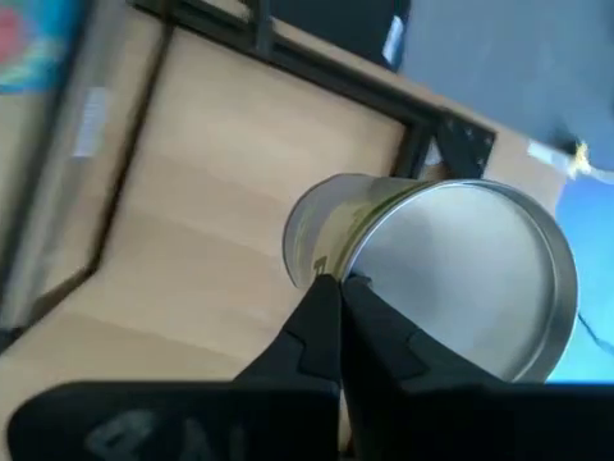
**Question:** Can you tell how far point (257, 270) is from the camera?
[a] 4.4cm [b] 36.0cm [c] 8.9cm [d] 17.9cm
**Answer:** b

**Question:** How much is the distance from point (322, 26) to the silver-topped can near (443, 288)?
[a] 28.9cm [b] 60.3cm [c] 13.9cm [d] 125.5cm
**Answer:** a

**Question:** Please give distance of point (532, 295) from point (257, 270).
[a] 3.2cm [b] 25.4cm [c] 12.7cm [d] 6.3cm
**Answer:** b

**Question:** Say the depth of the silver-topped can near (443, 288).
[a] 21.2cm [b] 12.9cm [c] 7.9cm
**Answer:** b

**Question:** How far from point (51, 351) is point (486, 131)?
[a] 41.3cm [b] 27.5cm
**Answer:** a

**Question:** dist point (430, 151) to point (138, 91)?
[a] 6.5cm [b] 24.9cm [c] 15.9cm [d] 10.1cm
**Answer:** b

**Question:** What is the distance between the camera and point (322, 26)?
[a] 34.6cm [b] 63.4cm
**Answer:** a

